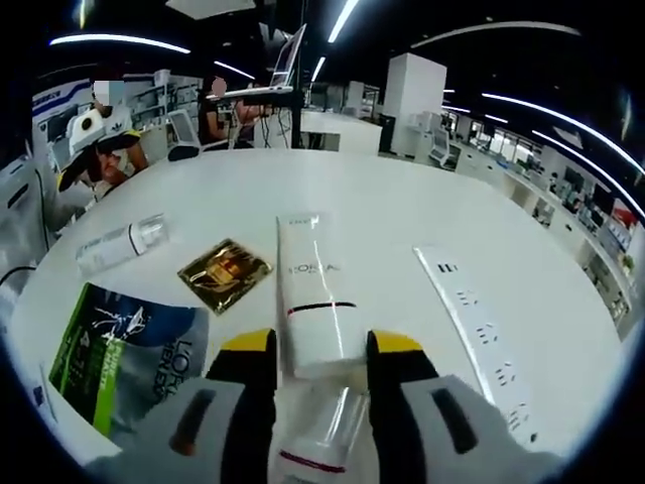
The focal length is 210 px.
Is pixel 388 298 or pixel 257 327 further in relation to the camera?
pixel 388 298

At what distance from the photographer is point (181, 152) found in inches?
18.38

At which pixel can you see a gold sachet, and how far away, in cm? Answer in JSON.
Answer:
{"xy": [226, 274], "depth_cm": 16.2}

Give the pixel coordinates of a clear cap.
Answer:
(328,429)

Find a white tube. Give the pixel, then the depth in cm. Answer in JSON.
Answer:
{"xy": [314, 292], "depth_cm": 12.4}

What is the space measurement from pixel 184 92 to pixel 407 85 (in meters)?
5.532

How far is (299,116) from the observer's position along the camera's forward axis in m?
0.755

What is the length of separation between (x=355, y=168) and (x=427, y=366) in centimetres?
43.1

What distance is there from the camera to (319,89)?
14.380 ft

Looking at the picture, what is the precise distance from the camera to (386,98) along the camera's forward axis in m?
3.917

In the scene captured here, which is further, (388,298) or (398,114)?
(398,114)

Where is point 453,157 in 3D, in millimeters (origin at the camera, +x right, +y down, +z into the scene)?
(1880, -1181, 2438)

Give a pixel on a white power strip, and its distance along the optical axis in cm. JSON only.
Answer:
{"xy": [482, 339], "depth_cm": 12.3}

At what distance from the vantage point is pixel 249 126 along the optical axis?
1.814 meters

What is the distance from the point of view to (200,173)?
14.31 inches

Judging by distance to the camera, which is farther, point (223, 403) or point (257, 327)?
point (257, 327)

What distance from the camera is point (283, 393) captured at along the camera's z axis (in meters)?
0.094

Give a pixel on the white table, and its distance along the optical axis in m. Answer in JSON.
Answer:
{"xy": [403, 217], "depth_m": 0.277}

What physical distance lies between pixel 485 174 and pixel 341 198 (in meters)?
2.447

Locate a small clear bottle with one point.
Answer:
(123,243)

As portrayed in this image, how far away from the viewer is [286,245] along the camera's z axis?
175mm

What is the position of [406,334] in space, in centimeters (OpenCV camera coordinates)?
(6.1, 6.6, 13.2)

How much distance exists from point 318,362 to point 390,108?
5.026 metres
